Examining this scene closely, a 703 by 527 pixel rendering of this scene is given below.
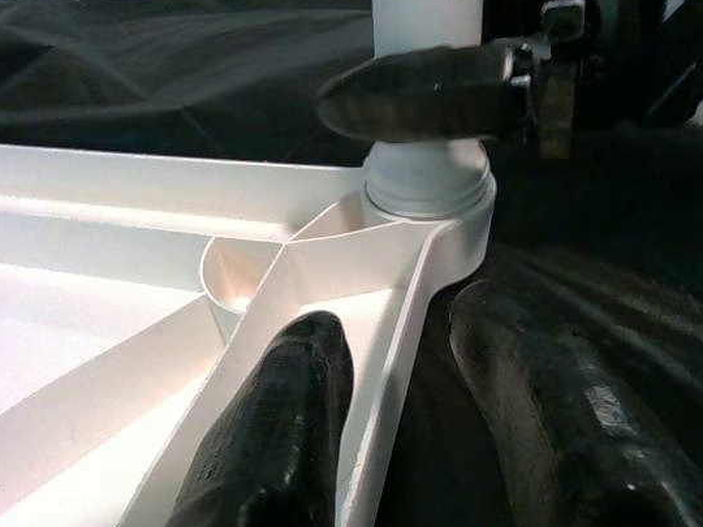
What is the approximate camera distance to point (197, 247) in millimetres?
207

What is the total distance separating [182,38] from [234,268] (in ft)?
0.940

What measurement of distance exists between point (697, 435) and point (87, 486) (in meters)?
0.186

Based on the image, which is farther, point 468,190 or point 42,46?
point 42,46

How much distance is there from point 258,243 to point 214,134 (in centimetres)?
13.6

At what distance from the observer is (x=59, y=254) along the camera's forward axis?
230mm

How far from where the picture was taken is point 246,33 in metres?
0.399

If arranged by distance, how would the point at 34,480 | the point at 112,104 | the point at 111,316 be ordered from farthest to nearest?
the point at 112,104 → the point at 111,316 → the point at 34,480

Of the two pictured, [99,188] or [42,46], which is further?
[42,46]

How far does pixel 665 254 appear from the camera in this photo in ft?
0.681

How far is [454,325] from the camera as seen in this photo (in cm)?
10.2

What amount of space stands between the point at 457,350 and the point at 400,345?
0.049 meters

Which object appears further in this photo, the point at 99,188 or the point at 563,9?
the point at 99,188

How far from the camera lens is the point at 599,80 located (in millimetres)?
150

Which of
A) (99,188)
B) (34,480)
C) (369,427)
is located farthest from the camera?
(99,188)

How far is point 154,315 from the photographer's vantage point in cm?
20.5

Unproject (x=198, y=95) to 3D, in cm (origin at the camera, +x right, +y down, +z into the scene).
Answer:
(-9.9, -10.9, 34.0)

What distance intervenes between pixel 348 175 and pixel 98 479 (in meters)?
0.135

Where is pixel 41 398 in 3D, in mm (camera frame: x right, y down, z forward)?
(-93, 40, 157)

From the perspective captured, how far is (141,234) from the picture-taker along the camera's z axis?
21.2 cm

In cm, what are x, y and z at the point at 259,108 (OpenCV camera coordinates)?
(-5.6, -9.4, 32.0)

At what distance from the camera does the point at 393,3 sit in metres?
0.149

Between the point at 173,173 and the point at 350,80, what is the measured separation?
11.4 cm
